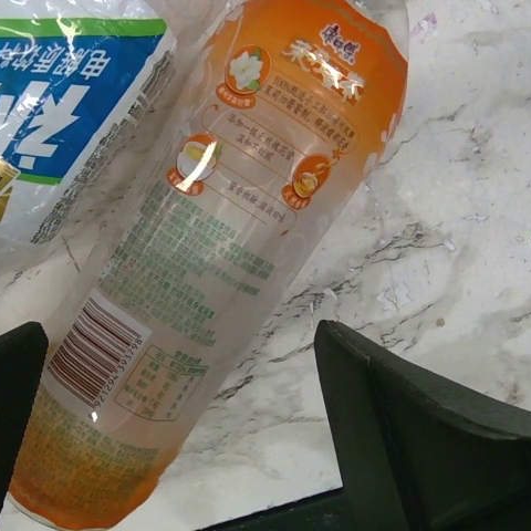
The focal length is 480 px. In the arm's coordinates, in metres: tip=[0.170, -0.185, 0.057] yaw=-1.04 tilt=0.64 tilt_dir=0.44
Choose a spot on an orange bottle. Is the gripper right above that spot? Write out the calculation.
Orange bottle: at (216, 221)
Going straight down, the gripper lands at: (178, 331)
Error right in the picture ~ 0.010 m
Error up in the picture ~ 0.036 m
Picture right, in the arm's axes = (cos(yaw), sin(yaw)) = (cos(-1.04), sin(-1.04)) = (0.506, -0.862)
Picture up, in the arm's axes = (-sin(yaw), cos(yaw)) = (0.862, 0.506)
Move = error right * picture right + error up * picture up = 0.010 * (0.506, -0.862) + 0.036 * (0.862, 0.506) = (0.036, 0.010) m
Goal = tip + move = (0.170, -0.185) + (0.036, 0.010) = (0.206, -0.175) m
Length of the move = sqrt(0.036**2 + 0.010**2) = 0.037 m
Lined up (within 0.02 m)? 0.037 >= 0.02, so no
